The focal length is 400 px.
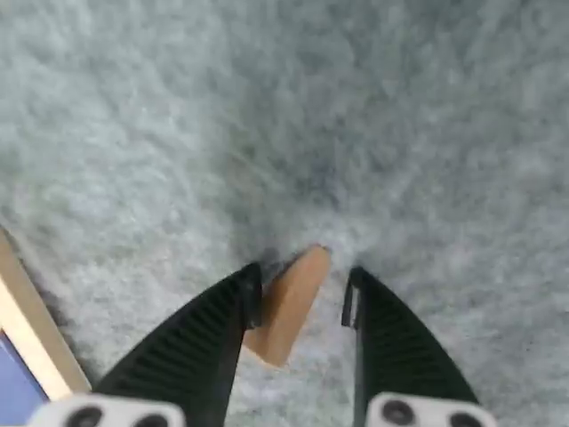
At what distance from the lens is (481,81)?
0.084 meters

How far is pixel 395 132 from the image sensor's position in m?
0.091

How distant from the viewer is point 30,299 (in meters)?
0.118

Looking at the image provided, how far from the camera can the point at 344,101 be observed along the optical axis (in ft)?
0.287

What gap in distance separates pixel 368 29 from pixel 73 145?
0.072 m

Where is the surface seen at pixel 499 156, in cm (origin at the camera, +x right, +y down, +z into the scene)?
(4.8, -1.3, 9.4)

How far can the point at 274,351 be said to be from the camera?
0.118 m

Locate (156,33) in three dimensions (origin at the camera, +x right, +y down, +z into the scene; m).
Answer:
(-0.028, -0.036, 0.081)

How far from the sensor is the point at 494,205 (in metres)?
0.101

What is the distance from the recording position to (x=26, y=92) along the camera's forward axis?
0.089 m

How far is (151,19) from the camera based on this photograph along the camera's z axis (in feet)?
0.262

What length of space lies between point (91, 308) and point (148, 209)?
4.4 centimetres

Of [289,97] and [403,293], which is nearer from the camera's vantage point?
[289,97]

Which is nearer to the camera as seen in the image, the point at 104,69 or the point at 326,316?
the point at 104,69

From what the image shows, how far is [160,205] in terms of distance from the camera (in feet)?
0.341

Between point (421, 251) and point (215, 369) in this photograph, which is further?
point (421, 251)

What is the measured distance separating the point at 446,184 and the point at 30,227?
11.0 cm

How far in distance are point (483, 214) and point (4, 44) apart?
0.381 feet

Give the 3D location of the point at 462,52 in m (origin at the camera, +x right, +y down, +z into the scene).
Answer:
(0.034, -0.033, 0.081)

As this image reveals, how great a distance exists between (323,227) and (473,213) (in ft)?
0.125
